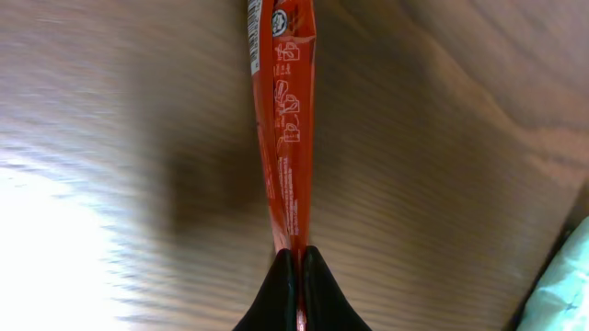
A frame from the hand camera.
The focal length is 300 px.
(1) distance from camera to pixel (52, 169)? No need to be exact. Tell me briefly.
Solution: 9 cm from the camera.
(2) Pixel (510, 228) from pixel (112, 86), distance? No need to be exact. Tell me briefly.
Solution: About 24 cm.
(3) Who's farther from the camera here, pixel (185, 128) or pixel (571, 204)? Answer in a sentence.
Solution: I think pixel (571, 204).
(4) what is distance of pixel (185, 266) to the camera
No need to be exact. Tell me briefly.
Solution: Approximately 11 cm.
(5) Give me the direct distance from pixel (52, 169) to pixel (208, 17). No need to be exact. Tell me briefly.
Solution: Somewhere around 7 cm.
(6) What is the distance between the camera and pixel (510, 228)? No need to be exact. Tell me briefly.
Solution: About 20 cm.
(7) Pixel (112, 86) is how far from the camera? No need to be exact. Answer in a sentence.
Solution: I'd estimate 10 cm.
